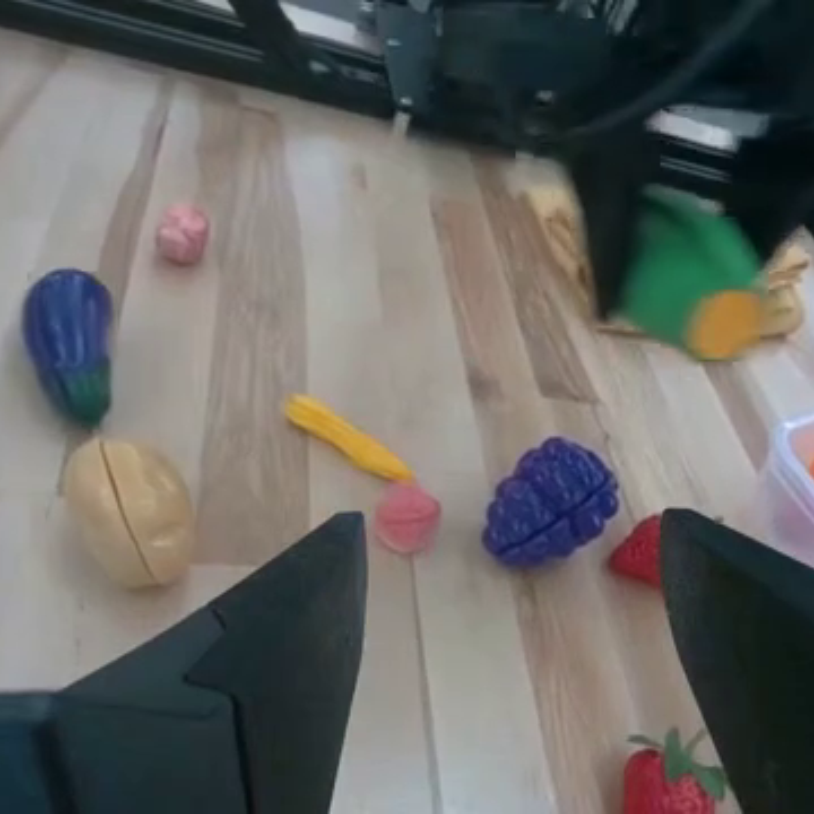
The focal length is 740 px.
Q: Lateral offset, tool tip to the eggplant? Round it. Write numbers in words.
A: Seventeen centimetres left
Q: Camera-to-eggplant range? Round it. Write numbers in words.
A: Thirty centimetres
